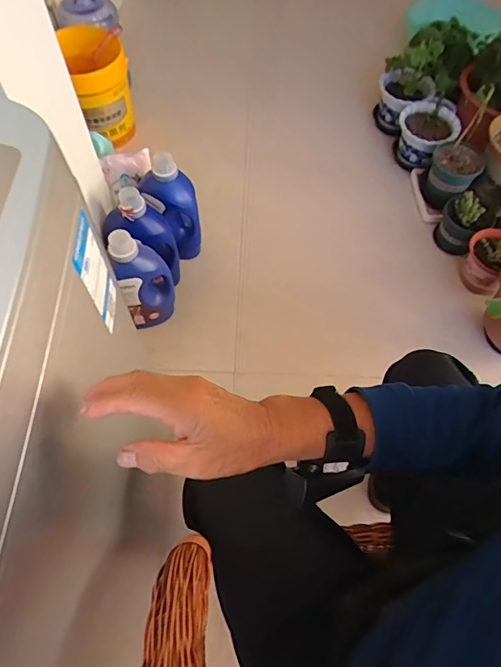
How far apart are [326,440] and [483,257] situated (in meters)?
1.082

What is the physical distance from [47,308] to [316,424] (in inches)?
8.96

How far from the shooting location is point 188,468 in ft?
1.101

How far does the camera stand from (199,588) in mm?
431

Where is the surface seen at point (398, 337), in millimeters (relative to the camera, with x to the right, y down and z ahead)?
(424, 10, 1295)

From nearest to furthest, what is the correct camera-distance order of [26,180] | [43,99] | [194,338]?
[26,180]
[43,99]
[194,338]

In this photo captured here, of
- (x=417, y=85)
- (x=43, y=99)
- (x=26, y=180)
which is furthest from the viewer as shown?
(x=417, y=85)

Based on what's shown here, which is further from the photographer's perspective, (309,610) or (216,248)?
(216,248)

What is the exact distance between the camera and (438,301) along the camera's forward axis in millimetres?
1258

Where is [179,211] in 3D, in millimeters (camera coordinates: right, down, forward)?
(-187, -323, 1195)

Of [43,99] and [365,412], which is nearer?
[365,412]

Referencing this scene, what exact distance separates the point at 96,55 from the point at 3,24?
2.244ft

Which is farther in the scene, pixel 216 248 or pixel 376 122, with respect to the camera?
pixel 376 122

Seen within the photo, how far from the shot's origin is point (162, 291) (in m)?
1.183

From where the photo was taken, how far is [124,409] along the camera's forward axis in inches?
13.09

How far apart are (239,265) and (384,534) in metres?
0.920

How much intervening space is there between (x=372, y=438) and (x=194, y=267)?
3.396 feet

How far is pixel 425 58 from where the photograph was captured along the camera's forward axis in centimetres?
133.4

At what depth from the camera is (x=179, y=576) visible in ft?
1.414

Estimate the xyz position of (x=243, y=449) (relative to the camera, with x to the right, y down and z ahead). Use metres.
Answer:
(-0.005, 0.089, 0.346)

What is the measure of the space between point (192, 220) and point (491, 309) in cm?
77.1

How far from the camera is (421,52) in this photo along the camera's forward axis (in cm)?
131.0

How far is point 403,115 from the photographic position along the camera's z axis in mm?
1489
